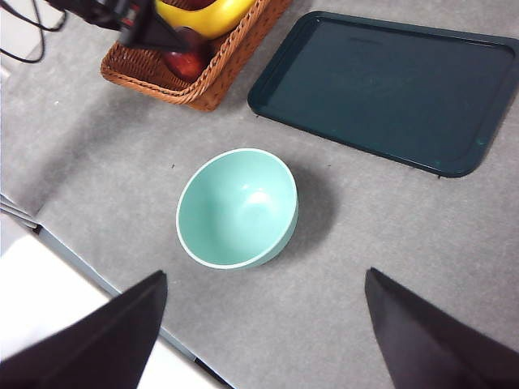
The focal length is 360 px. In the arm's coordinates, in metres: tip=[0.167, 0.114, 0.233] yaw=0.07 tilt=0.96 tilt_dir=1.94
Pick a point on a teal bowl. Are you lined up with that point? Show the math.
Teal bowl: pixel (236, 208)
Where the gripper would land if lowered straight down: (365, 356)
Offset right in the picture ≈ -0.112 m
Offset up in the picture ≈ 0.143 m
Picture right, in the arm's axes = (cos(yaw), sin(yaw)) = (cos(0.07), sin(0.07)) = (0.998, 0.070)
Picture up, in the arm's axes = (-sin(yaw), cos(yaw)) = (-0.070, 0.998)
Move = offset right × picture right + offset up × picture up = -0.112 × (0.998, 0.070) + 0.143 × (-0.070, 0.998) = (-0.122, 0.135) m
Target = tip + move = (0.167, 0.114) + (-0.122, 0.135) = (0.045, 0.249) m
Length of the move = √((-0.122)² + 0.135²) = 0.182 m
Lined up (within 0.02 m)? 0.182 ≥ 0.02, so no
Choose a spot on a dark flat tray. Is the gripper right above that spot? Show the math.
Dark flat tray: pixel (388, 87)
Where the gripper would land if lowered straight down: (365, 356)
Offset right in the picture ≈ 0.059 m
Offset up in the picture ≈ 0.260 m
Picture right, in the arm's axes = (cos(yaw), sin(yaw)) = (cos(0.07), sin(0.07)) = (0.998, 0.070)
Picture up, in the arm's axes = (-sin(yaw), cos(yaw)) = (-0.070, 0.998)
Move = offset right × picture right + offset up × picture up = 0.059 × (0.998, 0.070) + 0.260 × (-0.070, 0.998) = (0.041, 0.264) m
Target = tip + move = (0.167, 0.114) + (0.041, 0.264) = (0.208, 0.378) m
Length of the move = √(0.041² + 0.264²) = 0.267 m
Lined up (within 0.02 m)? 0.267 ≥ 0.02, so no
